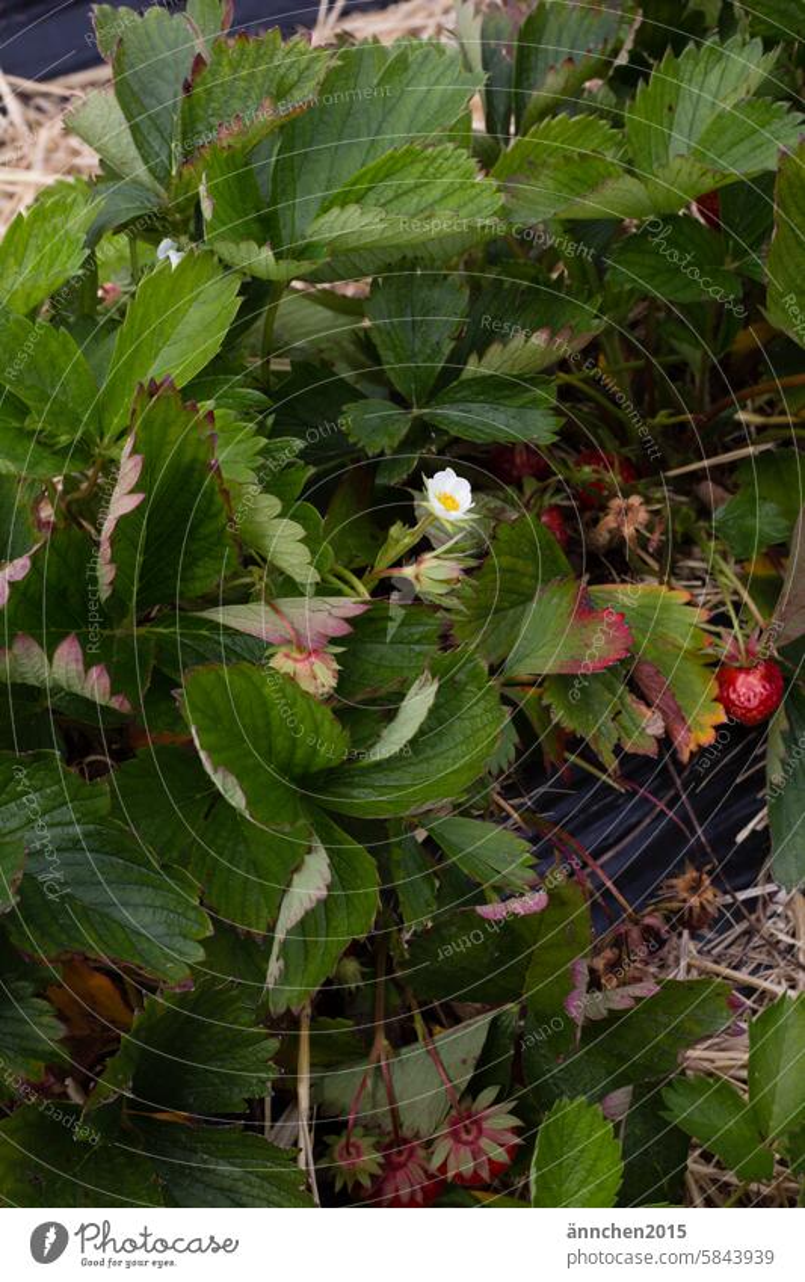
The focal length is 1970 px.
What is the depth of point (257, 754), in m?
0.559
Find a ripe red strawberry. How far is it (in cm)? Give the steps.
Position in the image: (476, 1140)
Edges: (453, 1183), (496, 1086)
Apparent span = √((496 − 453)² + (1183 − 1086)²) = 106 px
Physical span ≈ 3.4 cm
Distance from the camera = focal length × physical span ÷ apparent span = 1970 × 3.4 ÷ 106 = 63.2 cm
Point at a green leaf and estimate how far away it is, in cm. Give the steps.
Position in the image: (165, 509)
Edges: (153, 606), (174, 388)
Apparent span = √((174 − 153)² + (606 − 388)²) = 219 px
Physical span ≈ 6.4 cm
Distance from the camera = focal length × physical span ÷ apparent span = 1970 × 6.4 ÷ 219 = 57.6 cm
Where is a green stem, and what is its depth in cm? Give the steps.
Position in the image: (269, 328)
Edges: (266, 387), (275, 281)
Apparent span = √((275 − 266)² + (387 − 281)²) = 106 px
Physical span ≈ 3.5 cm
Distance from the camera = focal length × physical span ÷ apparent span = 1970 × 3.5 ÷ 106 = 65.0 cm
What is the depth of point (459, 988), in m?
0.642
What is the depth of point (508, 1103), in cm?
63.1
